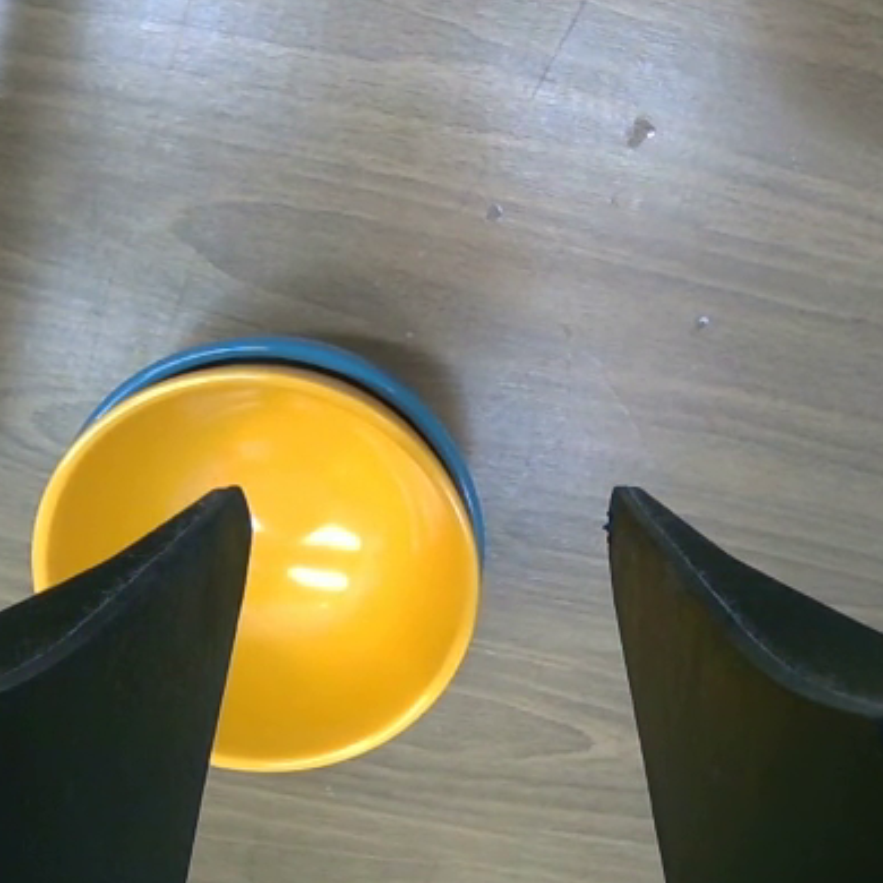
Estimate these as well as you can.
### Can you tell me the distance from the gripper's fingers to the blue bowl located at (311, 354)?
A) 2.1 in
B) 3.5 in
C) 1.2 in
B

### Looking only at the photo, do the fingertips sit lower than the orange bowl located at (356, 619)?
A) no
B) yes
A

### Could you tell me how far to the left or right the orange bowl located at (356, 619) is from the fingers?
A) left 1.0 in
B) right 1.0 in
A

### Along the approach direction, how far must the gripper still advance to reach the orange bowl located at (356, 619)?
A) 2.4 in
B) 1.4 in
B

